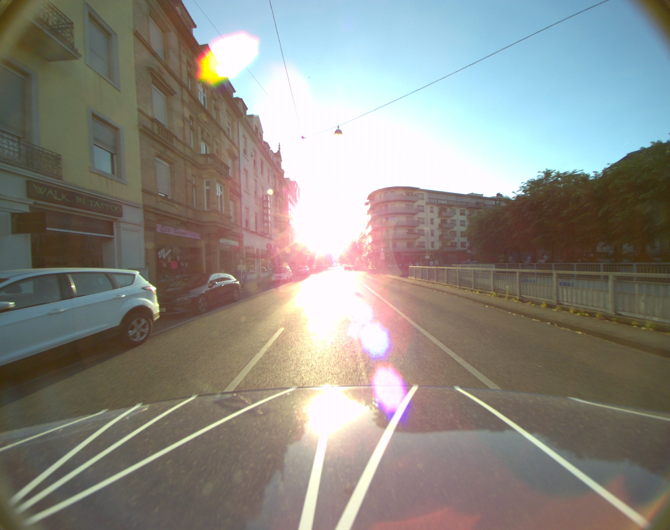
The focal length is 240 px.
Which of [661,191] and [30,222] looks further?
[661,191]

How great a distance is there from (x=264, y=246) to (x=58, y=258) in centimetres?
1915

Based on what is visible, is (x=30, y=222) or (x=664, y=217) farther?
(x=664, y=217)

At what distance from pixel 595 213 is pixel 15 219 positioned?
27.6 meters

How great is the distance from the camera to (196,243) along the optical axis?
15.2 meters

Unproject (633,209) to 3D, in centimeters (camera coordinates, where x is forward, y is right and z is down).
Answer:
(1302, 1645, -323)

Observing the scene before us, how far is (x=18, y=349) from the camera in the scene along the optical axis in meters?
3.16

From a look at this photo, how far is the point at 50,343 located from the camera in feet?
11.5

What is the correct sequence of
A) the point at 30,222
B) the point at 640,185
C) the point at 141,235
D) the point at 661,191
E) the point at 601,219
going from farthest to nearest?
1. the point at 601,219
2. the point at 640,185
3. the point at 661,191
4. the point at 141,235
5. the point at 30,222

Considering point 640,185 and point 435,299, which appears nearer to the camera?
point 435,299

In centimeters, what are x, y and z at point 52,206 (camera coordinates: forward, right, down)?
(759, -917, -198)

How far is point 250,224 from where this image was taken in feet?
81.4

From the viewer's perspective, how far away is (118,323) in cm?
453

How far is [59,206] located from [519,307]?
15493mm

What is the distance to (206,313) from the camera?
29.4ft

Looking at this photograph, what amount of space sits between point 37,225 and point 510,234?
2871 centimetres

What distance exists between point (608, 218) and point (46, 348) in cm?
2518

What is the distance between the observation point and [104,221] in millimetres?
9578

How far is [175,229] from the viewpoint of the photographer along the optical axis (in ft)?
43.6

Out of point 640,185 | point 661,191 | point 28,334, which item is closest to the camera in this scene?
point 28,334

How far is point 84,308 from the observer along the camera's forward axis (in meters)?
4.03

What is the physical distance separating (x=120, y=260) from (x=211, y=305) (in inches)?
195

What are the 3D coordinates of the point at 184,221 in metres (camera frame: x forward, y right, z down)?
(13.89, -8.99, -2.71)
